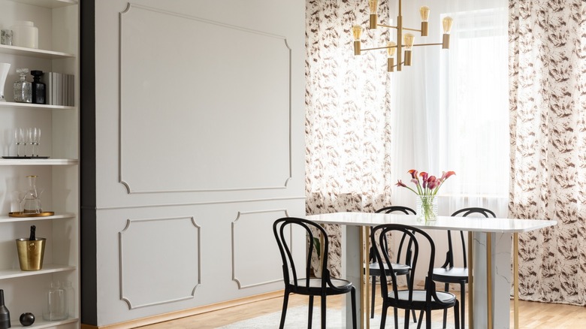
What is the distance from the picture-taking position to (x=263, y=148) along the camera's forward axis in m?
5.92

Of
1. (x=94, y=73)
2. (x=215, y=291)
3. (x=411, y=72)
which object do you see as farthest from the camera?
(x=411, y=72)

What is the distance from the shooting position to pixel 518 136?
5793 millimetres

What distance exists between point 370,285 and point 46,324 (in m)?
3.20

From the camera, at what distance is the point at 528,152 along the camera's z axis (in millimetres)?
5750

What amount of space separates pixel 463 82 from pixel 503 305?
9.21ft

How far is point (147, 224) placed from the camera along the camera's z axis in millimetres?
4902

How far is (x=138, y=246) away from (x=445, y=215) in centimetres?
299

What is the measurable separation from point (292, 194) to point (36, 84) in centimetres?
264

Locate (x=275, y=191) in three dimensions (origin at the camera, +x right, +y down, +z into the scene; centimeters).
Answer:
(-16, 25, 602)

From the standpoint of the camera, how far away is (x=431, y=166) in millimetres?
6301

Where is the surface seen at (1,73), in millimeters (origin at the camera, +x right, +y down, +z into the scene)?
(-1897, -590, 4215)

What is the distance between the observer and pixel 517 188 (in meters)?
5.81

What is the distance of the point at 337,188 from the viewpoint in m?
7.00

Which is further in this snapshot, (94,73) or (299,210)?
(299,210)

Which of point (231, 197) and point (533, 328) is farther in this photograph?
point (231, 197)

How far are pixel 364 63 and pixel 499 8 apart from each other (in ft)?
4.78

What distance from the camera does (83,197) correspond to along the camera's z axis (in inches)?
183

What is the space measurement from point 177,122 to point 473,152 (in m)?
2.77

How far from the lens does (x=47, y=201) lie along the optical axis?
15.4 ft

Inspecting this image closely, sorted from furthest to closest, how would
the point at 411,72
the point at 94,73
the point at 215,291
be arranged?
the point at 411,72 > the point at 215,291 > the point at 94,73

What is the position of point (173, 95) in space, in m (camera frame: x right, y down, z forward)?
(-0.95, -0.54, 5.10)
